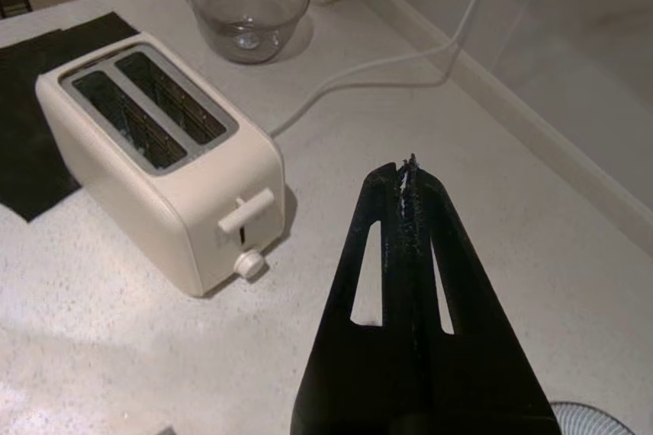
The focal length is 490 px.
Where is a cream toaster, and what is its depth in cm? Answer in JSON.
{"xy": [172, 160], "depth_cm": 40.9}
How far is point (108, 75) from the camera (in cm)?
44.7
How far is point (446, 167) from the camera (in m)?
0.67
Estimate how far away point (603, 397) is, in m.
0.54
